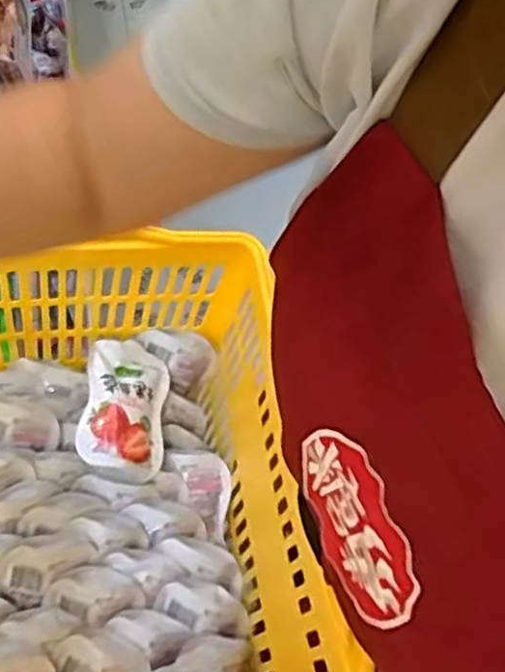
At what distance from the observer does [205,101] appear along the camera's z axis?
0.283 m

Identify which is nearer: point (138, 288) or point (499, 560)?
point (499, 560)

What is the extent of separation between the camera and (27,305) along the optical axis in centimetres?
59.8

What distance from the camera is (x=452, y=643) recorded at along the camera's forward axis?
27.2 centimetres

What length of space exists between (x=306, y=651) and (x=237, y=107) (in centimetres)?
37.5

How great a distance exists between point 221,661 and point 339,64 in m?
0.485

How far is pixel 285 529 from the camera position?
53.1 cm

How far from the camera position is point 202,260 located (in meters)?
0.599

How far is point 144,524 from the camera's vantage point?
625mm

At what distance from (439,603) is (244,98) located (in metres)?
0.201

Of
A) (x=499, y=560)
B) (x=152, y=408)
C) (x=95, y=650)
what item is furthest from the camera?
(x=152, y=408)

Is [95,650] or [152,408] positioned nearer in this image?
[95,650]

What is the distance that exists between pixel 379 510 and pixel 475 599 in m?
0.042

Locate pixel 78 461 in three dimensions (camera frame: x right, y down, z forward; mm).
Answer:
(-153, 102, 610)

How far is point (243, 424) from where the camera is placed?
0.620 meters

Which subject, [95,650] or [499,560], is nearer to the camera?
[499,560]

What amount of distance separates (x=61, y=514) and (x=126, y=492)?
2.32 inches

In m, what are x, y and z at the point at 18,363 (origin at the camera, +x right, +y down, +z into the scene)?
(-0.229, 0.023, 0.660)

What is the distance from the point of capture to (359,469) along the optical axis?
0.293m

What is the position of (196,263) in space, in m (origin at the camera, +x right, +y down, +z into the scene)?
(-0.051, -0.068, 0.601)

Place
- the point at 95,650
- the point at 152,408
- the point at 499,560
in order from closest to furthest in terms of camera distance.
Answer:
the point at 499,560 < the point at 95,650 < the point at 152,408

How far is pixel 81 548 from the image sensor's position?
1.931 ft
